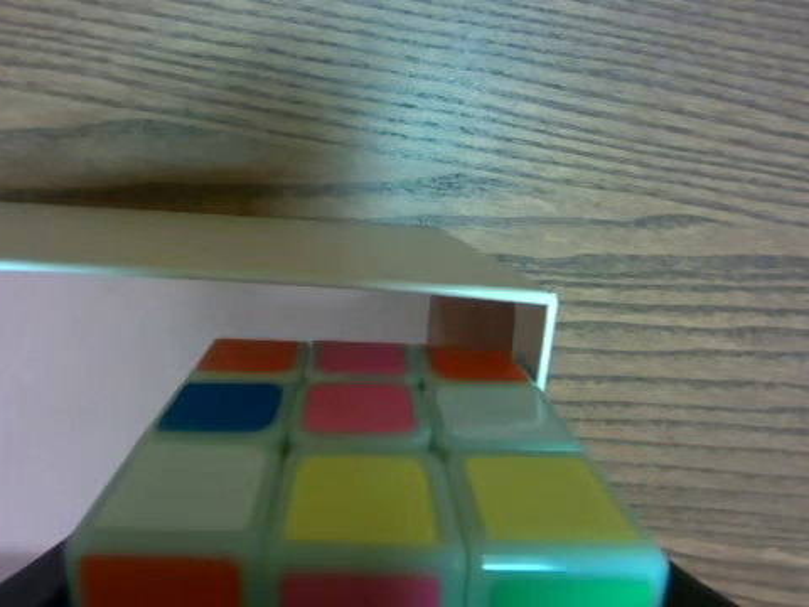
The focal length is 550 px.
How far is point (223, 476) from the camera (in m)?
0.065
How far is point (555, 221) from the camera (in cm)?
17.8
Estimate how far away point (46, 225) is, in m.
0.132
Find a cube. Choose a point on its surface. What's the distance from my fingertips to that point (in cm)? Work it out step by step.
Where the fingertips would meet: pixel (344, 502), depth ≈ 9.5 cm
Cube: pixel (562, 553), depth ≈ 5.5 cm
Ahead = object depth - fingertip depth = 5.5 - 9.5 = -4.0 cm
Right of the fingertips ≈ 2.2 cm
Down from the fingertips ≈ -0.9 cm
Straight-line distance = sqrt(ahead^2 + right^2 + down^2) = sqrt((-4.0)^2 + 2.2^2 + (-0.9)^2) = 4.7 cm
